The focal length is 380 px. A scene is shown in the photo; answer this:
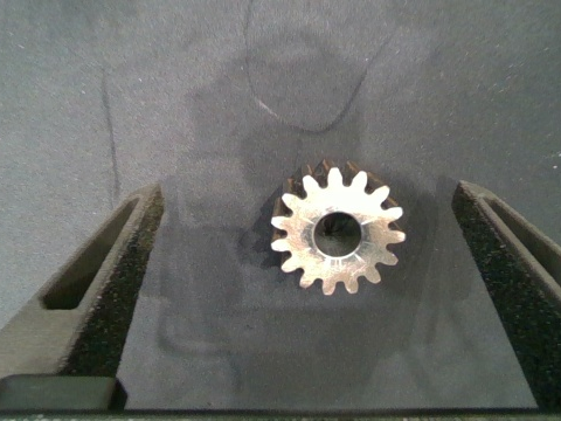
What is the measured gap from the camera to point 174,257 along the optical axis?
0.15 metres

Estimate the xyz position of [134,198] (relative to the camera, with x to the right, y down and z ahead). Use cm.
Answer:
(-4.3, -0.4, 11.1)

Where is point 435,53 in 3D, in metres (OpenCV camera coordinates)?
(0.052, -0.053, 0.128)

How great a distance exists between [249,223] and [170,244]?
0.03 metres

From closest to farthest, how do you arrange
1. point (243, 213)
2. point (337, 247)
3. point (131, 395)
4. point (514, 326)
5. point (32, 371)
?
point (32, 371), point (514, 326), point (337, 247), point (243, 213), point (131, 395)

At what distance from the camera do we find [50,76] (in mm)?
134

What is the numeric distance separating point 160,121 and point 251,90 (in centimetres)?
3.5

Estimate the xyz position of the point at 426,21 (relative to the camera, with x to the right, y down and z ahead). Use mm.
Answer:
(48, -62, 125)

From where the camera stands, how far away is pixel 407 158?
13.7 cm

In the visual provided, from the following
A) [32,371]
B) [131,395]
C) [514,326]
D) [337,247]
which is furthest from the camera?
[131,395]

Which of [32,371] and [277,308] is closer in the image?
[32,371]

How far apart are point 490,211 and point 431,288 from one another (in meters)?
0.06

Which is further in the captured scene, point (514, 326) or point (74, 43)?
point (74, 43)

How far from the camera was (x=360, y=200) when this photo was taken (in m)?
0.12

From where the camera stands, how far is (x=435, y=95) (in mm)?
131

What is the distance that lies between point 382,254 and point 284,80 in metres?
0.07

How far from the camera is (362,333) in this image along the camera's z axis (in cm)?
15.6

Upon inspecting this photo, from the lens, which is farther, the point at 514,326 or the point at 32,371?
the point at 514,326

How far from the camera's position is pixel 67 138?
13.9 cm

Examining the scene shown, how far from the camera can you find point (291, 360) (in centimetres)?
16.1

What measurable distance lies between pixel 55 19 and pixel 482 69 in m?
0.15

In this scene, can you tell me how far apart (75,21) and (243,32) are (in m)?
0.06

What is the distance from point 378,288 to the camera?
15.1cm
